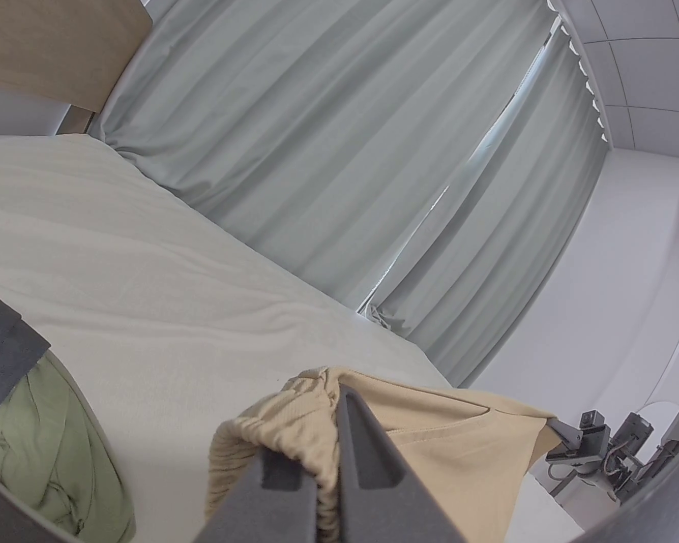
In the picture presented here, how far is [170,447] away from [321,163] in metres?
1.01

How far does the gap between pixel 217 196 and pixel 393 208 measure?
770 mm

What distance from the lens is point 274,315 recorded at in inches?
24.95

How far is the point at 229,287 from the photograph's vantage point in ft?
1.92

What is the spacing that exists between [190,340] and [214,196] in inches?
29.37

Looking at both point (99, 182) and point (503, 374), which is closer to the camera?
point (99, 182)

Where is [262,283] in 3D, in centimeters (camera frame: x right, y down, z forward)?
(-22.9, 3.9, 76.3)

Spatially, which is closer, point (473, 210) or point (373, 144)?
point (373, 144)

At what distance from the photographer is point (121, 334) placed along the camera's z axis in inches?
9.89

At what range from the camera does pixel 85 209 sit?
1.166ft

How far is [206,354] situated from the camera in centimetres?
34.5

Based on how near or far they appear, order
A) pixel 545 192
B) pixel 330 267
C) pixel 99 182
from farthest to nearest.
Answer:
pixel 545 192 → pixel 330 267 → pixel 99 182

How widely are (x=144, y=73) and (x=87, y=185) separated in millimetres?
563

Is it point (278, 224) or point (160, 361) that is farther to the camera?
point (278, 224)

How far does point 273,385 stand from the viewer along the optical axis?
1.314ft

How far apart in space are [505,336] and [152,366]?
2314 millimetres

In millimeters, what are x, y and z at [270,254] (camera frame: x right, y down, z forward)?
(-296, -70, 1102)

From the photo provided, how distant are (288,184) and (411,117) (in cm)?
62.4

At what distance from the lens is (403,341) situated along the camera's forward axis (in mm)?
1501

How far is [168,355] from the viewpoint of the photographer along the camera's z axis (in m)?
0.29

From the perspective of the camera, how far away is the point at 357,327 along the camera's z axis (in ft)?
3.58

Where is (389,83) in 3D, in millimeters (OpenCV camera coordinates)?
(222, -786, 943)

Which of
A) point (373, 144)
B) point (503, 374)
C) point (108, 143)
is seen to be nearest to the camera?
point (108, 143)
